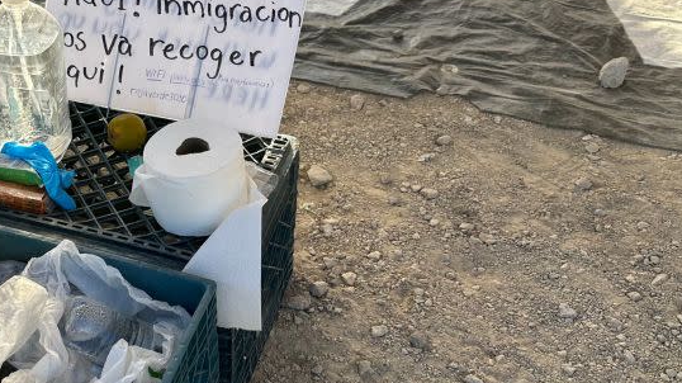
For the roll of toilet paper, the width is 0.1 m.
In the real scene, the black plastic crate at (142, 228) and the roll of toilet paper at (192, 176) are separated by 0.1 m, point to point.
